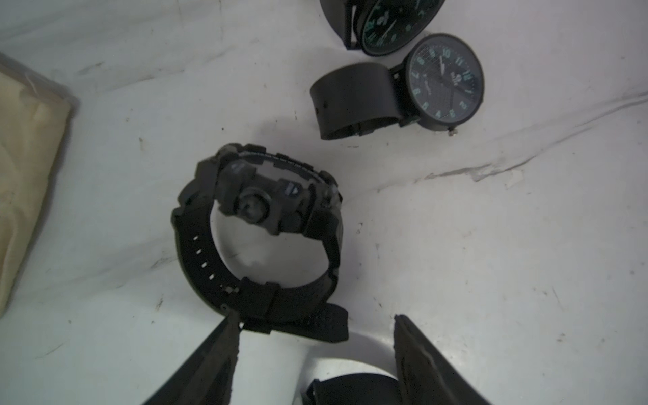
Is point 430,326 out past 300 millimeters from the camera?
no
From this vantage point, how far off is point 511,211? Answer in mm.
116 millimeters
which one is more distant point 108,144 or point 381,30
point 108,144
